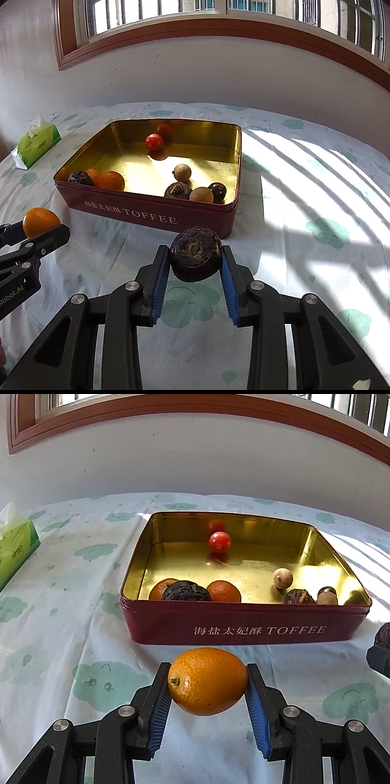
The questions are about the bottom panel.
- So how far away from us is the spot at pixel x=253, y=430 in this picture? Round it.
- ~49 centimeters
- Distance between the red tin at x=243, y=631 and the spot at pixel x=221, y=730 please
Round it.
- ~8 centimeters
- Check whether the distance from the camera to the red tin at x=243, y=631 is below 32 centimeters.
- yes
